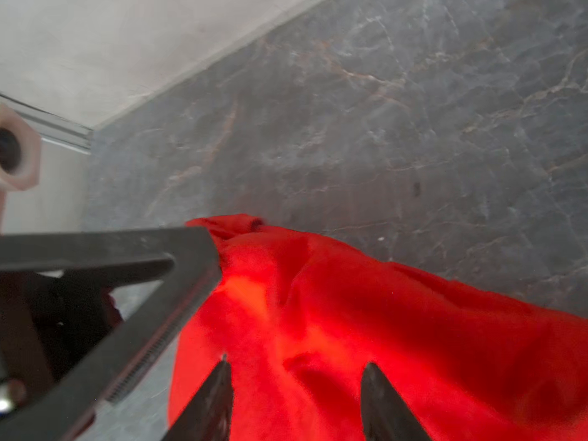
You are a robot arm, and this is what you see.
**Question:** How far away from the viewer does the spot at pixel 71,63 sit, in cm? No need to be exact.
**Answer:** 35 centimeters or so.

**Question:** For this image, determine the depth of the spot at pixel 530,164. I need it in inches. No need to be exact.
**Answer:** The camera is 6 inches from the spot at pixel 530,164.

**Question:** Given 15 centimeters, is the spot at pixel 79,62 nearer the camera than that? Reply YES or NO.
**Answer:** NO

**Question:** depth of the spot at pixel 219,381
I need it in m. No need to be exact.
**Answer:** The spot at pixel 219,381 sits about 0.08 meters away.

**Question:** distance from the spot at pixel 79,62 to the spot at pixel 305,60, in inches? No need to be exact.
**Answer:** About 12 inches apart.

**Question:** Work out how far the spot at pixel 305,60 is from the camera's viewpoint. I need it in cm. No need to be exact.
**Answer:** About 25 centimeters from the camera.

